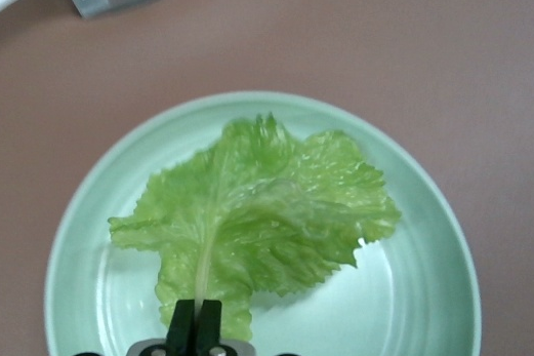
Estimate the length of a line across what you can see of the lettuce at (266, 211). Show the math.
True size ≈ 10.9 cm
Opposite edges: (156, 288), (358, 147)
Size in the image = √((358 - 156)² + (288 - 147)²) = 246 px
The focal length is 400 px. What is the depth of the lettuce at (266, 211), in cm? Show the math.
Depth = focal length · true size / size in the image = 400 · 10.9 / 246 = 17.7 cm
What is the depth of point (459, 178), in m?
0.229
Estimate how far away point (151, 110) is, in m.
0.251
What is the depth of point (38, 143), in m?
0.243
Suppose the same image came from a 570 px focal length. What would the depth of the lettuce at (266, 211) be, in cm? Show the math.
Depth = focal length · true size / size in the image = 570 · 10.9 / 246 = 25.3 cm
